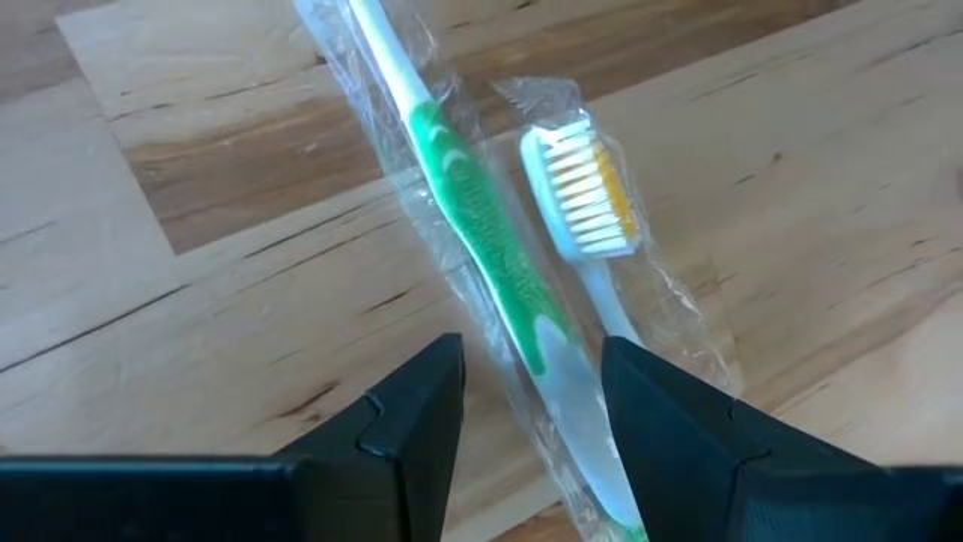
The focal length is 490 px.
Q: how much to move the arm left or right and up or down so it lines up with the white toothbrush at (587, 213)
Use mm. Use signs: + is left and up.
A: -11, +33
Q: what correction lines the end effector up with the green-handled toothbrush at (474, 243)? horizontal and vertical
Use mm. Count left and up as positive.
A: +12, +27
